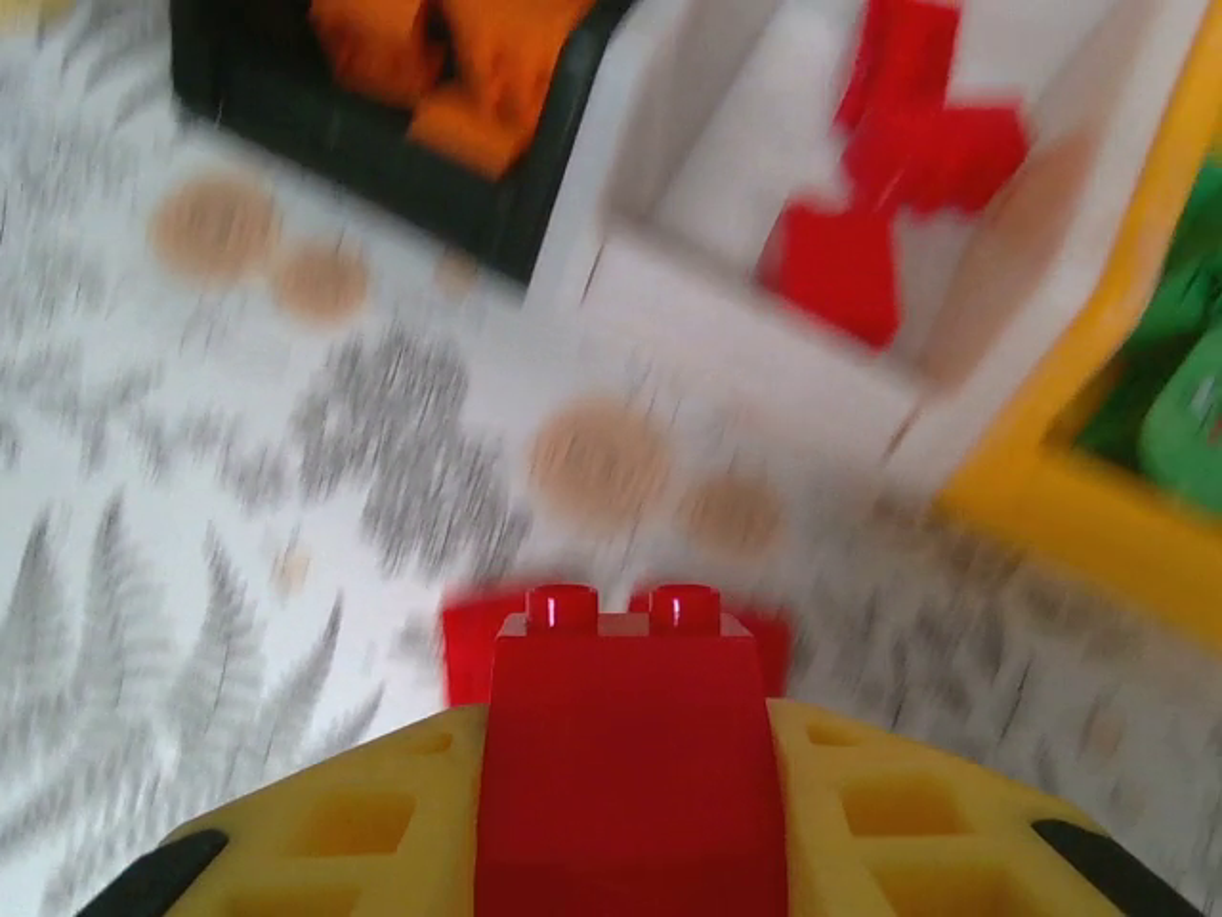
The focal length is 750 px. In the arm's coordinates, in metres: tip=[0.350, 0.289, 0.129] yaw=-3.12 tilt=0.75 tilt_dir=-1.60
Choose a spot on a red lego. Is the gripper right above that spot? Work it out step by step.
Red lego: at (631, 736)
Going straight down, the gripper lands at: (626, 742)
Offset right in the picture ≈ 0.000 m
Offset up in the picture ≈ 0.001 m
Picture right, in the arm's axes = (cos(yaw), sin(yaw)) = (cos(-3.12), sin(-3.12)) = (-1.000, -0.022)
Picture up, in the arm's axes = (-sin(yaw), cos(yaw)) = (0.022, -1.000)
Move = offset right × picture right + offset up × picture up = 0.000 × (-1.000, -0.022) + 0.001 × (0.022, -1.000) = (0.000, -0.001) m
New position = tip + move = (0.350, 0.289) + (0.000, -0.001) = (0.350, 0.288) m
Length of the move = √(0.000² + (-0.001)²) = 0.001 m
Lined up (within 0.02 m)? 0.001 < 0.02, so yes
